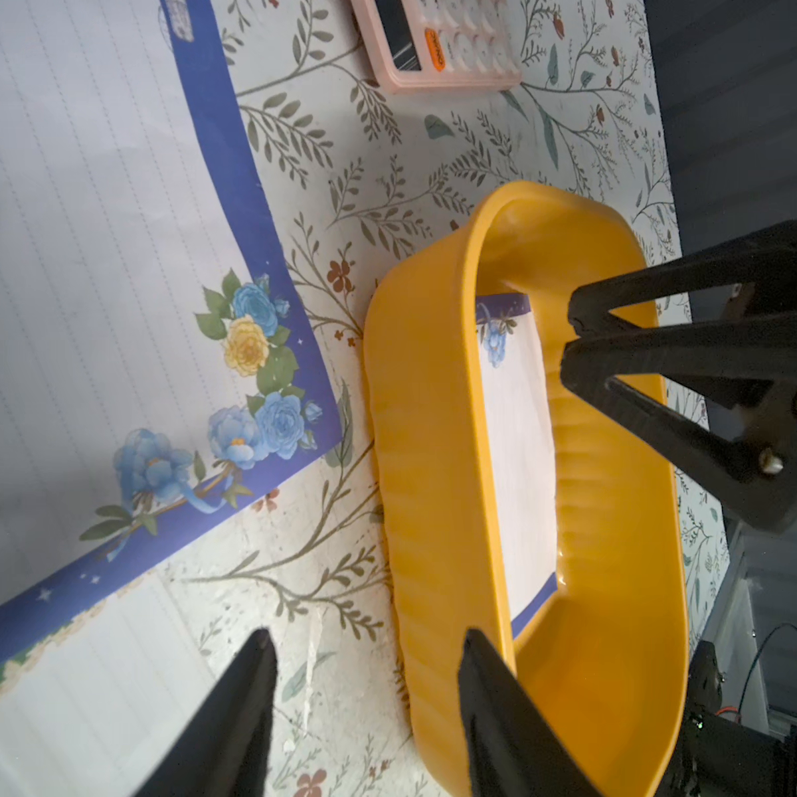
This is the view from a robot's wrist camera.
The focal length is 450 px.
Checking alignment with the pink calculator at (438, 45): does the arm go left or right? Right.
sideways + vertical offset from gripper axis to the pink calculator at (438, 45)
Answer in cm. 3.4cm right, then 13.1cm up.
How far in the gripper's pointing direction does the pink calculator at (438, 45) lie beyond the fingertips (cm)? 18.7cm.
